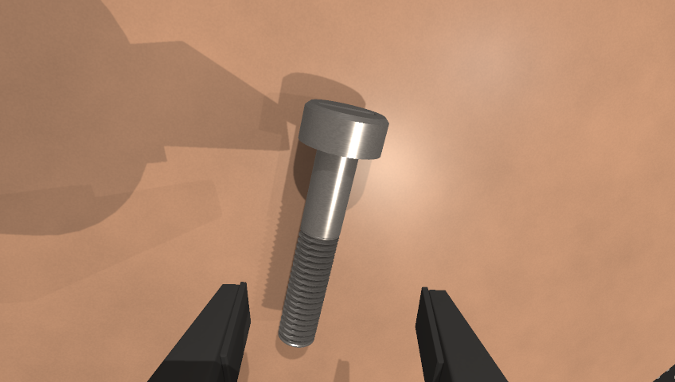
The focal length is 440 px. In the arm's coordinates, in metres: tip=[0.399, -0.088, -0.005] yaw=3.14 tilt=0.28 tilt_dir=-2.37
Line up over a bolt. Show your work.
Bolt: at (325, 205)
Spot straight below the gripper: (298, 194)
Error right in the image ≈ 0.007 m
Error up in the image ≈ 0.004 m
Image right, in the arm's axes = (cos(yaw), sin(yaw)) = (cos(3.14), sin(3.14)) = (-1.000, 0.002)
Image up, in the arm's axes = (-sin(yaw), cos(yaw)) = (-0.002, -1.000)
Move = error right × image right + error up × image up = 0.007 × (-1.000, 0.002) + 0.004 × (-0.002, -1.000) = (-0.007, -0.004) m
Target = tip + move = (0.399, -0.088) + (-0.007, -0.004) = (0.392, -0.092) m
Length of the move = √((-0.007)² + (-0.004)²) = 0.008 m
Lined up before the move (within 0.02 m)? 0.008 < 0.02, so yes
